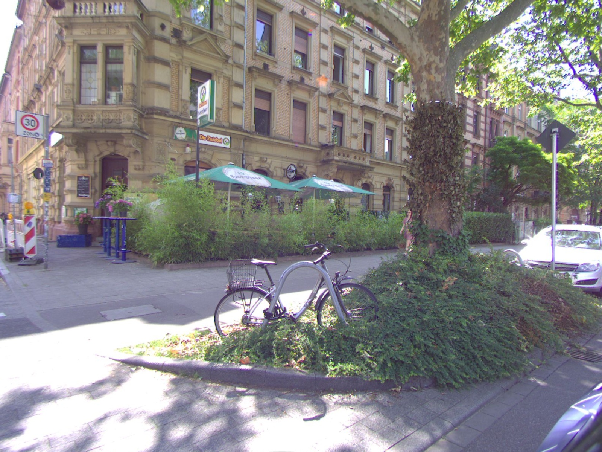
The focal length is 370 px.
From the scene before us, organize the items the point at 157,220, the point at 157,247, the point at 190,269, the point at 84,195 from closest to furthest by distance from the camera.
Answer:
the point at 190,269 → the point at 157,247 → the point at 157,220 → the point at 84,195

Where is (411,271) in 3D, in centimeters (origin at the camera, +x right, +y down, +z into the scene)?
(141, 56, 485)

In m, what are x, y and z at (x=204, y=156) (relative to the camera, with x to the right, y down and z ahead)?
(-4.19, -2.89, 15.98)

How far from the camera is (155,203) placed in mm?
11212

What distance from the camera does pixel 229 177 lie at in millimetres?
11983

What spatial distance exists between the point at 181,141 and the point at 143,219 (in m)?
5.32

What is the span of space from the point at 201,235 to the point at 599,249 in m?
9.13

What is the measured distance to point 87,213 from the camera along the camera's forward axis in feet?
47.1

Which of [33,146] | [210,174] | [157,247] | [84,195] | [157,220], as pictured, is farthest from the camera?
[33,146]

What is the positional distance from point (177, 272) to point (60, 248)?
7454 millimetres

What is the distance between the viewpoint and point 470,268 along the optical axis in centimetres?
538

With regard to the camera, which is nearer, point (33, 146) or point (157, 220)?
point (157, 220)

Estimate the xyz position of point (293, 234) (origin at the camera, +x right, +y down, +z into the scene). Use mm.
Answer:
(-234, 243, 11512)

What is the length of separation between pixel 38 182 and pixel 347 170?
1898 centimetres

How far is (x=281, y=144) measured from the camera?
18994 mm

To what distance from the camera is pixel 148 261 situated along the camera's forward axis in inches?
396

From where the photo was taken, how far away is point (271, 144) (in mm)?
18558

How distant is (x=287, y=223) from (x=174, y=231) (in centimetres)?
343

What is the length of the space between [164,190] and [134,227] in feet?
7.42

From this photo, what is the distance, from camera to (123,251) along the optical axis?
1009 centimetres

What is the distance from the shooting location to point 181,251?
938 centimetres

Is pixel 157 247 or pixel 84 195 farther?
pixel 84 195

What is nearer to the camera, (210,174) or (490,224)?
(210,174)
